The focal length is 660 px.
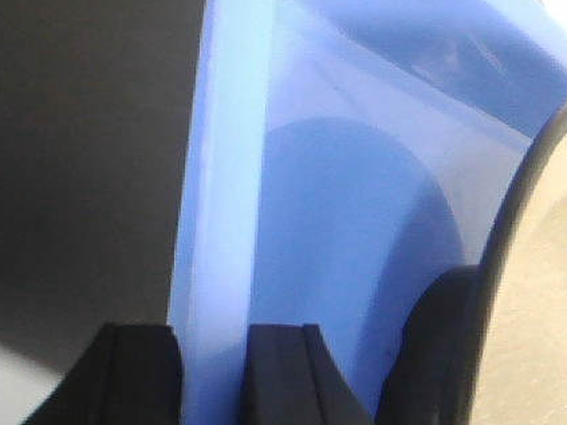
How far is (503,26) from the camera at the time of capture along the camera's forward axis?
192mm

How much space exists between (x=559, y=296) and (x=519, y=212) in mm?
86

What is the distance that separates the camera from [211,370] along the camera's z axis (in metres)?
0.102

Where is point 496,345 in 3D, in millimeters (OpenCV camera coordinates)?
(54, 34, 177)

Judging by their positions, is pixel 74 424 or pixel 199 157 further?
pixel 199 157

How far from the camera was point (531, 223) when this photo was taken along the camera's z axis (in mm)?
177

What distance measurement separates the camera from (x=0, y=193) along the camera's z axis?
0.352 meters

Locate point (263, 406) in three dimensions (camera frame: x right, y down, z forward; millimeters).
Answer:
(-3, 25, 86)

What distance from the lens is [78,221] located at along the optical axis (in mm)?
379

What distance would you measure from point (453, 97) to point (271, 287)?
0.095 m

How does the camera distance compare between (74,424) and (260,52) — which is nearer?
(74,424)

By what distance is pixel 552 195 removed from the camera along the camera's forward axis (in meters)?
0.185

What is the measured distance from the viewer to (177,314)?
0.364ft

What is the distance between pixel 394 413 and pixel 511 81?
0.373ft

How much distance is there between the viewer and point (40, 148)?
0.374 metres

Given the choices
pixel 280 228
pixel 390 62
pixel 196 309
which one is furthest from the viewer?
pixel 390 62

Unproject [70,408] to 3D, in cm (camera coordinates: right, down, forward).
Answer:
(-2.6, 2.4, 8.0)

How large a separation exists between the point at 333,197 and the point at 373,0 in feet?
0.185

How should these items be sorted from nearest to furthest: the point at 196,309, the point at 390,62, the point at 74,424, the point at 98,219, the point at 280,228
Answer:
1. the point at 74,424
2. the point at 196,309
3. the point at 280,228
4. the point at 390,62
5. the point at 98,219

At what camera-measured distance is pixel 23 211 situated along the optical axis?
358mm

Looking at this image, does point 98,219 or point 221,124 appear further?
point 98,219

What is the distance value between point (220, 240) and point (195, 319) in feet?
0.051
